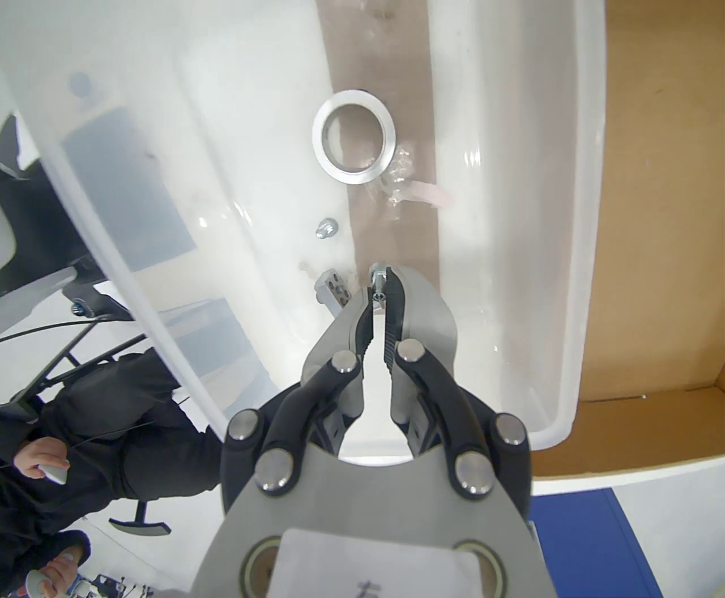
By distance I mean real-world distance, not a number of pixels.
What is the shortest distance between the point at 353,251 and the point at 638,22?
20.1cm

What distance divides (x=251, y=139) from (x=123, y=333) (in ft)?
4.629

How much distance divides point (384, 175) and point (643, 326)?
228mm

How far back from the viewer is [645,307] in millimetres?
196

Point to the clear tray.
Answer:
(567, 282)

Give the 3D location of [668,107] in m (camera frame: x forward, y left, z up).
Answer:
(0.139, -0.166, 0.099)

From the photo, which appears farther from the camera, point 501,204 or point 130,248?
point 501,204

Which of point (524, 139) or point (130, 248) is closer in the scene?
point (130, 248)

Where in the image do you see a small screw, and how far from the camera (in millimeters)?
(379, 276), 129 millimeters

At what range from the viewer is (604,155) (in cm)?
15.4

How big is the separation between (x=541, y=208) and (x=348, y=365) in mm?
164

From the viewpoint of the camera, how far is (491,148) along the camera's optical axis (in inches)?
6.47

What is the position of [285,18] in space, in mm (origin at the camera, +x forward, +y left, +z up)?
(143, 49, 150)

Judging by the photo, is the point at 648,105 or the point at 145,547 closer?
the point at 648,105

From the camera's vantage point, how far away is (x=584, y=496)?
2.575 ft

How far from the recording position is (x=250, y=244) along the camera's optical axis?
20.7cm

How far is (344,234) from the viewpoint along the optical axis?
198 millimetres

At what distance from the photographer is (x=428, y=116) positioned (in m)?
0.160

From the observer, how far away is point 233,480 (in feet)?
0.200
